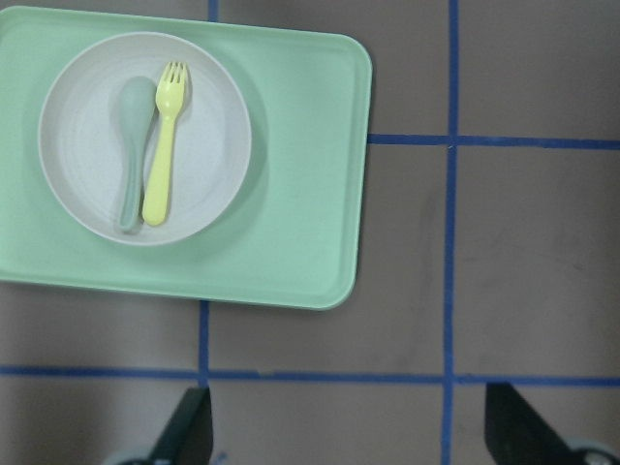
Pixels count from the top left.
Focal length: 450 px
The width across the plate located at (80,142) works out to 198mm.
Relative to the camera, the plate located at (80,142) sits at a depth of 440mm.
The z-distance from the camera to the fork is 433mm.
